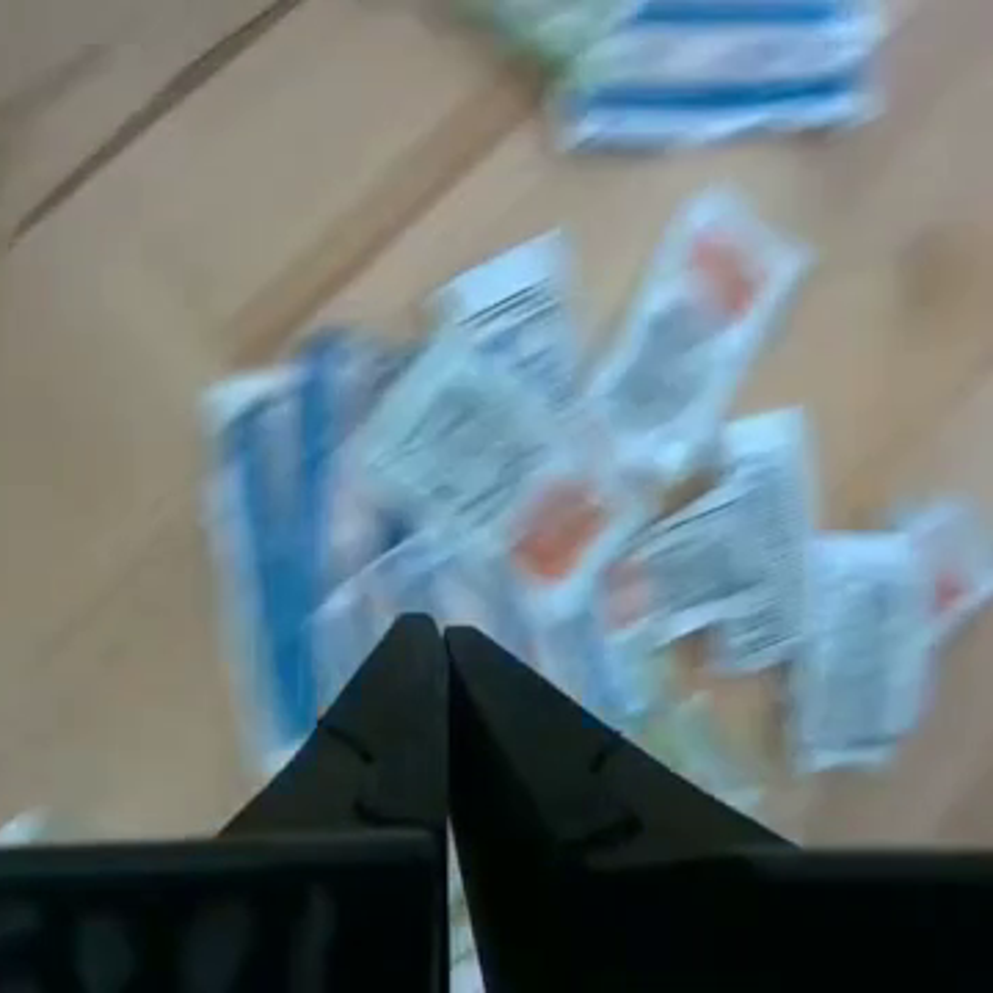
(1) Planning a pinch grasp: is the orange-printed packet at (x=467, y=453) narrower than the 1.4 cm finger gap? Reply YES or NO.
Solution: NO
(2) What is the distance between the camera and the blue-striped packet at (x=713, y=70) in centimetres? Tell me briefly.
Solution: Roughly 19.4 cm.
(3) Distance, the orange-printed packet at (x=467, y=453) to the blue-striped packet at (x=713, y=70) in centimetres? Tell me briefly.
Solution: Best guess: 10.3 cm.
